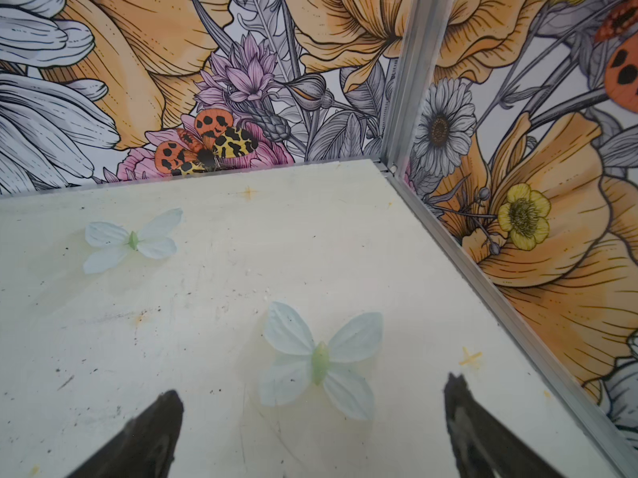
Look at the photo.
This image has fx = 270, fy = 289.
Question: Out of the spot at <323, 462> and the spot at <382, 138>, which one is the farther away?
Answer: the spot at <382, 138>

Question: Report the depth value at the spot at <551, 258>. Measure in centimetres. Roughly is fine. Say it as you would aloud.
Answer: twenty-six centimetres

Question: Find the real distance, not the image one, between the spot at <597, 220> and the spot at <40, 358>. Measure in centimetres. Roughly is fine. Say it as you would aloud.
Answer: forty-six centimetres

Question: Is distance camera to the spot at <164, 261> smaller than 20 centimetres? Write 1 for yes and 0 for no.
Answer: 0

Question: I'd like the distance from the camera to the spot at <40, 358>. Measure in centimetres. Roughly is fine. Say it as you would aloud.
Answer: twenty-one centimetres

